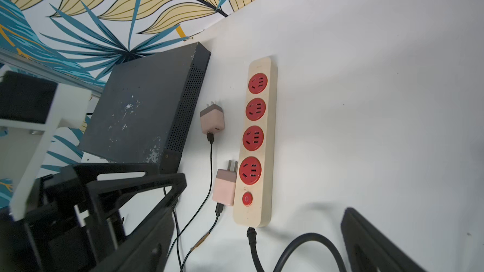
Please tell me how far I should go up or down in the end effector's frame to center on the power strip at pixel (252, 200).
Move the gripper 12.3 centimeters down.
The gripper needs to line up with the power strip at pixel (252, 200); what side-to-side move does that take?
Looks like 0.6 centimeters to the left.
